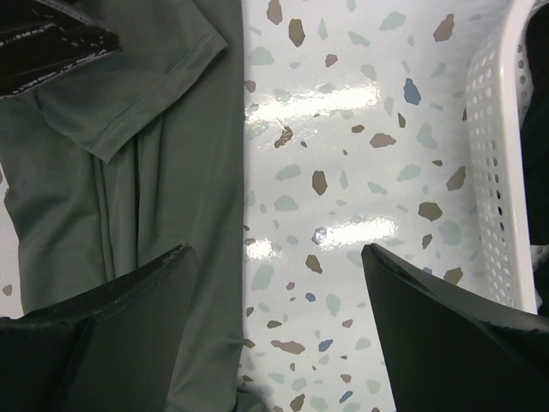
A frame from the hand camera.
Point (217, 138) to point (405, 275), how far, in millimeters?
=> Just about 207 millimeters.
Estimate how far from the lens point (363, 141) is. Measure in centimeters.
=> The camera is 28 centimeters from point (363, 141).
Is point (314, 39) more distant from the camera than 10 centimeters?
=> Yes
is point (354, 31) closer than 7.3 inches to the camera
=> No
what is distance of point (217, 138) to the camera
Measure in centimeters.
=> Point (217, 138) sits about 27 centimeters away.
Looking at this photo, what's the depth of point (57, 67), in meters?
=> Around 0.19 meters.
